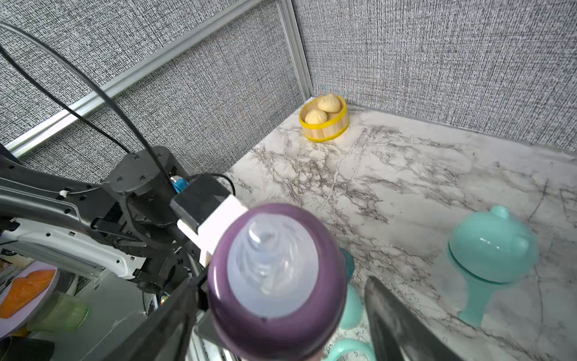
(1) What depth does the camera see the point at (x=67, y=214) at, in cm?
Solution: 28.2 cm.
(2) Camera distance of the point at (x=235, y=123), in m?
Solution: 0.812 m.
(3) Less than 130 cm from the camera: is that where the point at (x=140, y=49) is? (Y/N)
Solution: Y.
